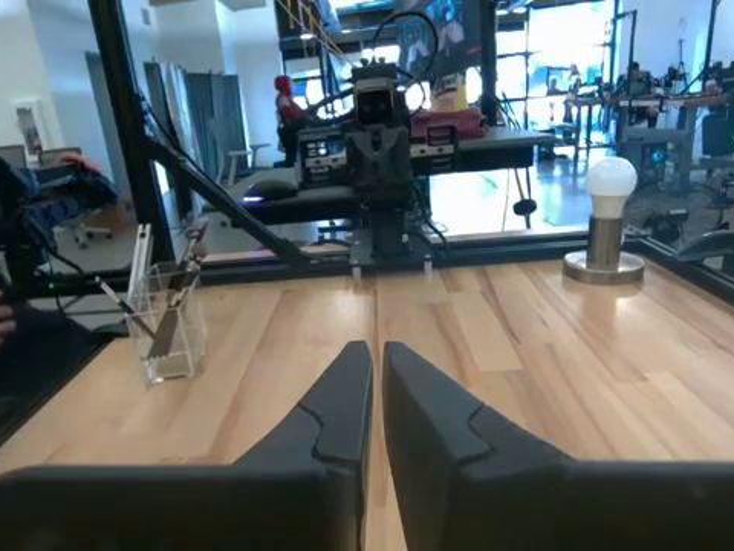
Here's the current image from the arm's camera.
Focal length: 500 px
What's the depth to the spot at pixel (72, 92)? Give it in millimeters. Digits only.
4233
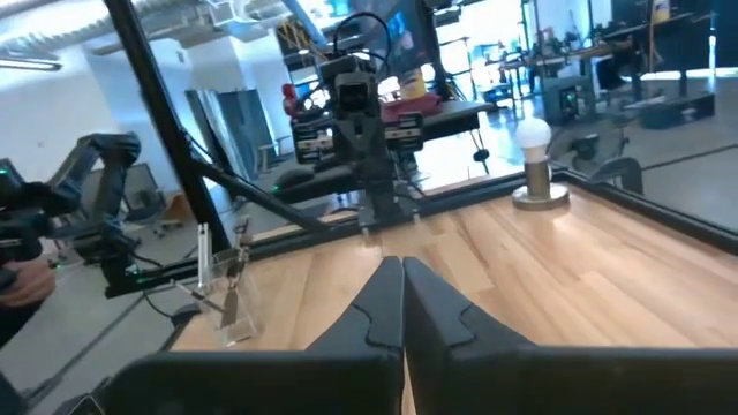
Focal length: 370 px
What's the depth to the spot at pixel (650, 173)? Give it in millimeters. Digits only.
2650
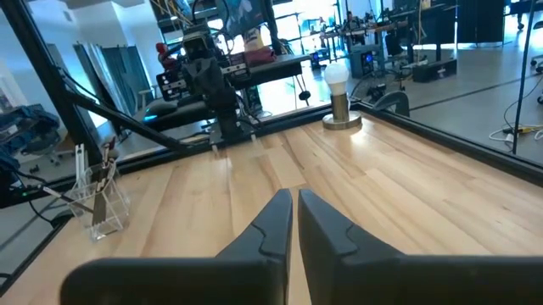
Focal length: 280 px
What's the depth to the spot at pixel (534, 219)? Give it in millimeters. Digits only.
298
